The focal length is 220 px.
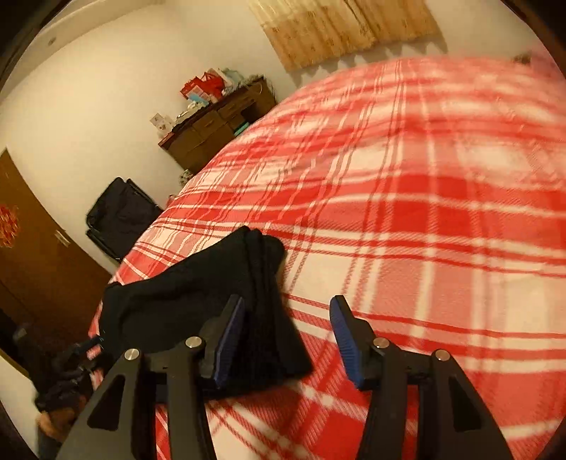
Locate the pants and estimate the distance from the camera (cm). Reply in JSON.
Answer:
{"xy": [219, 293], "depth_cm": 15.7}

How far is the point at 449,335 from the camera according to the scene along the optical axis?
0.09m

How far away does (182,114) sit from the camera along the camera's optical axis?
1539 millimetres

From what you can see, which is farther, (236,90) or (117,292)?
(236,90)

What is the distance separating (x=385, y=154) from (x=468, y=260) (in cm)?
16.4

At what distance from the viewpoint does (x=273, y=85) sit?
1910 millimetres

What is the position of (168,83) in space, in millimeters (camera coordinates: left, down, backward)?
(1222, -1694, -1580)

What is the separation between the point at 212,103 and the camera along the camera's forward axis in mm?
1552

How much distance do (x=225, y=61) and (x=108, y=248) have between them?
91.44 inches

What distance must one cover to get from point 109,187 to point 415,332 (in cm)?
209.1

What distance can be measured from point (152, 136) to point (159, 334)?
2158mm

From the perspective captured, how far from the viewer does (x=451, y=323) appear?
9.2cm

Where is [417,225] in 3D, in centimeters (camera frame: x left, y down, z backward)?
(-10.2, -1.4, -14.5)

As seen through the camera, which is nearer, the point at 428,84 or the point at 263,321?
the point at 263,321

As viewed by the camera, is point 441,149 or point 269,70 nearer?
point 441,149

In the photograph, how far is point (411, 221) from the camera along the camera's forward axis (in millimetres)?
149

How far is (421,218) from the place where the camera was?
0.478 feet

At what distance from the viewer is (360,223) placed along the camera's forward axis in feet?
0.58
